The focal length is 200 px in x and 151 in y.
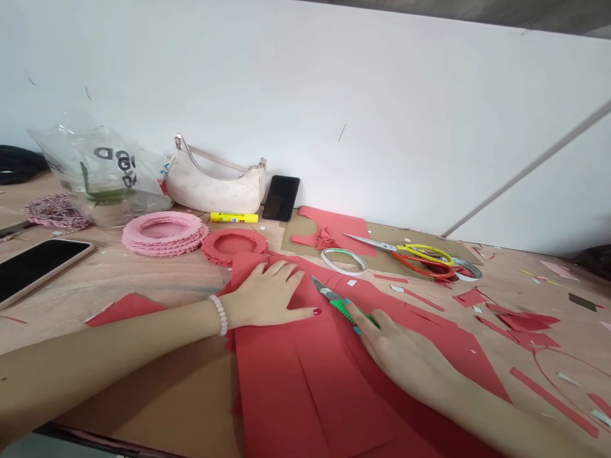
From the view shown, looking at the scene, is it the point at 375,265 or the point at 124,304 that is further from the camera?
the point at 375,265

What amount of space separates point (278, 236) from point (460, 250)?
51.1cm

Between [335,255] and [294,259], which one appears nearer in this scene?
[294,259]

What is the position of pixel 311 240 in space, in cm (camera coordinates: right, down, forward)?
(1.2, 3.5, 47.0)

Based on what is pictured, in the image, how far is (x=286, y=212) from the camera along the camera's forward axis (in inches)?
20.98

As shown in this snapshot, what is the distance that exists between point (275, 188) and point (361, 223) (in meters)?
0.279

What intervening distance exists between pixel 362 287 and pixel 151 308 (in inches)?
13.36

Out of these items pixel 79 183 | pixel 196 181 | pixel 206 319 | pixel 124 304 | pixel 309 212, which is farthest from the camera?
pixel 309 212

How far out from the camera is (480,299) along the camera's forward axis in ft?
1.477

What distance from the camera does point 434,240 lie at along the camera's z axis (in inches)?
25.15

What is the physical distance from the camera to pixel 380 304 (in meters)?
0.360

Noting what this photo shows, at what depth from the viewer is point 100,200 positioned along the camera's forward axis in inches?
11.73

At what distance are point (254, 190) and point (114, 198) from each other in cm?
27.0

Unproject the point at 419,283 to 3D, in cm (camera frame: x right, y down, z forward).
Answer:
(22.4, 14.6, 44.4)

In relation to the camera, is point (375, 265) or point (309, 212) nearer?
point (375, 265)

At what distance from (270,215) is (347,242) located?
215 millimetres

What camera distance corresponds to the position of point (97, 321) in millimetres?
211

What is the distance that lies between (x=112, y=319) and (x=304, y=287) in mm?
270

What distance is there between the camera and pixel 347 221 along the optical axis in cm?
59.3

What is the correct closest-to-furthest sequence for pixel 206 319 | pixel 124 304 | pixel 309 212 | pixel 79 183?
1. pixel 206 319
2. pixel 124 304
3. pixel 79 183
4. pixel 309 212

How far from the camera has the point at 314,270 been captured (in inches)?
15.38

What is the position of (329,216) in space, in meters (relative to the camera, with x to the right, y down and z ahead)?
(0.065, -0.050, 0.595)

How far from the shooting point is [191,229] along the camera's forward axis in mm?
364
